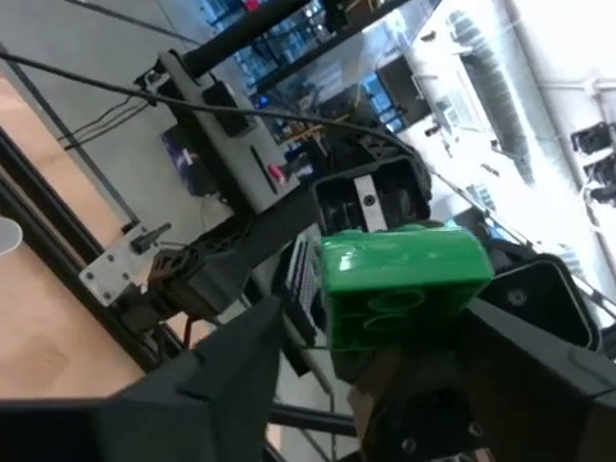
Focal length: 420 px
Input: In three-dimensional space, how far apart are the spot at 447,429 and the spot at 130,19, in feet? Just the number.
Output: 14
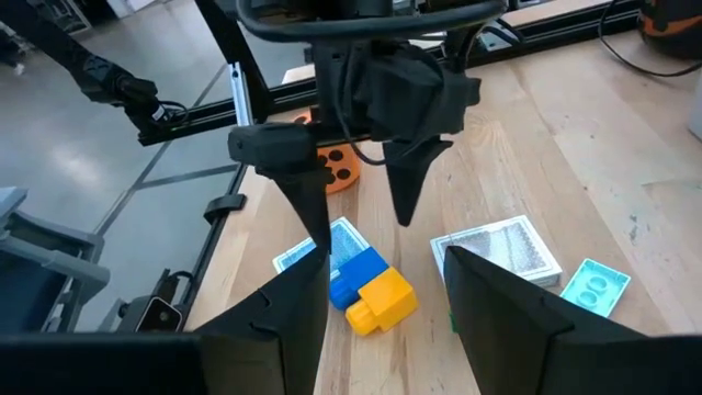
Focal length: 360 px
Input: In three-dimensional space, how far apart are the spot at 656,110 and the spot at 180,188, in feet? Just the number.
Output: 7
